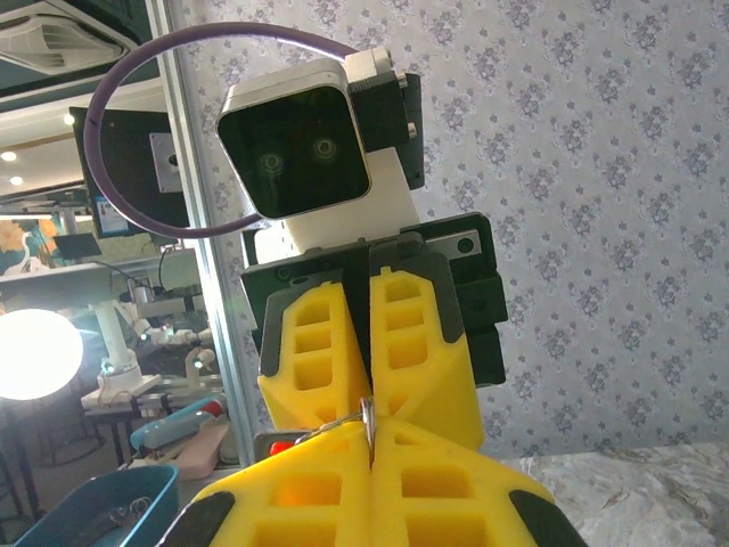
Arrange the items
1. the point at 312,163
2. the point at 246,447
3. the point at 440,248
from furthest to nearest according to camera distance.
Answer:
1. the point at 246,447
2. the point at 440,248
3. the point at 312,163

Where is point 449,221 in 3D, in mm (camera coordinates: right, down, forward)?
(32, -20, 173)

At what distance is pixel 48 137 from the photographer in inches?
186.20

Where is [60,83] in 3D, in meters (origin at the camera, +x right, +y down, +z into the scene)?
(-2.542, -1.586, 3.669)

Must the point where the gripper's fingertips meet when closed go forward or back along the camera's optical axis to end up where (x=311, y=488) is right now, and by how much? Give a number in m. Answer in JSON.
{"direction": "back", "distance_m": 0.020}

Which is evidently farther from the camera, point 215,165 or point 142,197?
point 142,197

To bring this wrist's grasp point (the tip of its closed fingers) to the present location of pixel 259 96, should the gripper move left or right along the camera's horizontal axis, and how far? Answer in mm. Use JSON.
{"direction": "left", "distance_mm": 33}

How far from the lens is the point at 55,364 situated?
673 millimetres

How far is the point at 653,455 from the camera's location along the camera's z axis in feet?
2.134

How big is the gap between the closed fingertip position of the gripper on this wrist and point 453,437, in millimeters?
28

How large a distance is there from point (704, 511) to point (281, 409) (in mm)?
644

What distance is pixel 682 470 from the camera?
23.86 inches

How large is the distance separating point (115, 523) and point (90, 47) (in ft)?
12.981

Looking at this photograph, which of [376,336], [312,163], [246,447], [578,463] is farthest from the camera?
[246,447]

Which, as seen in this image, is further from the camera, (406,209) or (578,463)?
(578,463)

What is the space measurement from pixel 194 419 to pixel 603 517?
0.772 meters

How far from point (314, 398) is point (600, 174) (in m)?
0.706

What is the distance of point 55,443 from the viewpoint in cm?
291.3

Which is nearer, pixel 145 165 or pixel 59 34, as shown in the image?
pixel 145 165

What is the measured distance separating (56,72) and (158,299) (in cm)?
373.1

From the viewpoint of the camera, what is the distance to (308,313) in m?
0.143

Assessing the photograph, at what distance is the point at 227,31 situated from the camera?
0.637 ft

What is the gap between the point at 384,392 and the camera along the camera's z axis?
0.361 feet

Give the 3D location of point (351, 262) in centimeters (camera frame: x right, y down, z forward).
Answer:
(-0.5, -0.4, 16.5)

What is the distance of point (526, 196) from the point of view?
0.700 metres

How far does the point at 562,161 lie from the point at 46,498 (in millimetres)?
2947

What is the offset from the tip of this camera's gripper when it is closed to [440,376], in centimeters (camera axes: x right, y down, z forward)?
(1.7, -1.0, 1.6)
